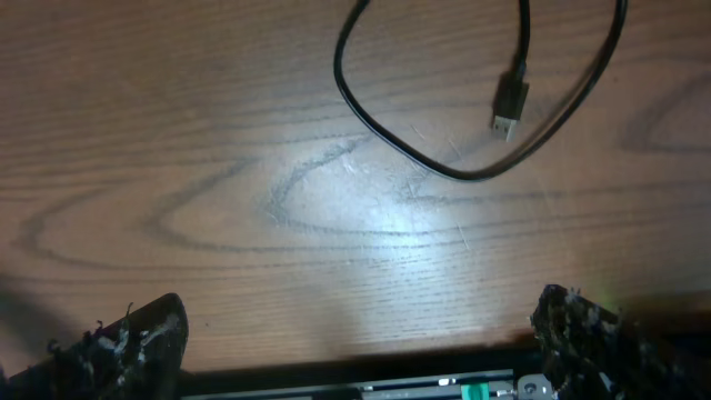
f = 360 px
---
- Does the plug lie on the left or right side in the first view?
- right
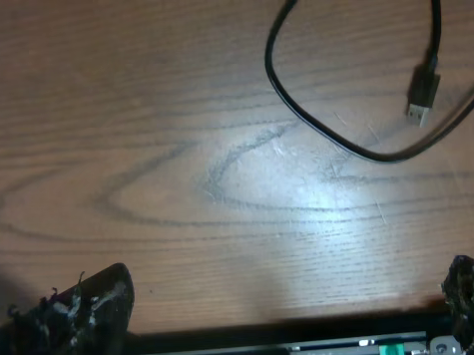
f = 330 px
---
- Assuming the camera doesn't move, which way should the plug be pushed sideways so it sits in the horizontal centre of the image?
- left
